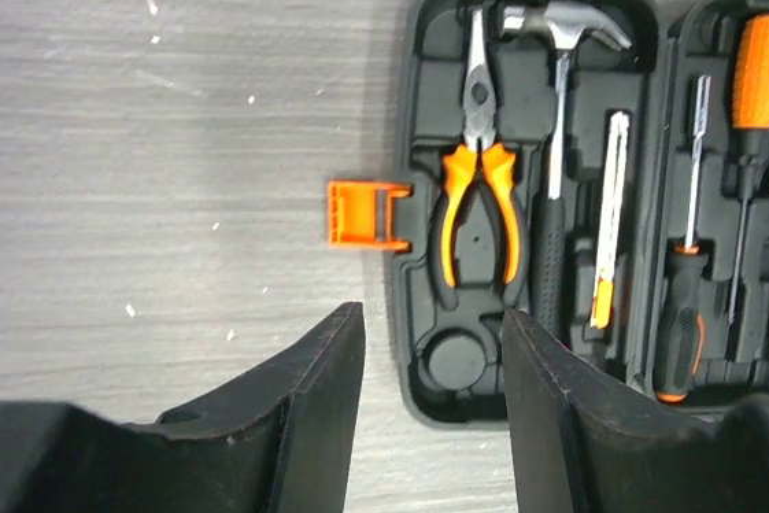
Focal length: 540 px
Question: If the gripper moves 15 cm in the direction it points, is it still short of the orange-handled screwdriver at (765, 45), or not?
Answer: Yes

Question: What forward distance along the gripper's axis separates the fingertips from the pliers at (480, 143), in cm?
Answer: About 15.4 cm

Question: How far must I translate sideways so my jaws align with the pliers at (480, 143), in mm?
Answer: Right 24 mm

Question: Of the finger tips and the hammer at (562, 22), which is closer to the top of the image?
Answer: The hammer at (562, 22)

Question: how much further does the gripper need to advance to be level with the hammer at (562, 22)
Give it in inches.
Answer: About 7.8 in

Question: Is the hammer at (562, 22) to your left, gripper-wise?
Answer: No

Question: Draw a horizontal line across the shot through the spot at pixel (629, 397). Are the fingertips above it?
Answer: Yes

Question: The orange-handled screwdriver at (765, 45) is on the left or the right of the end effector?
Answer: Right

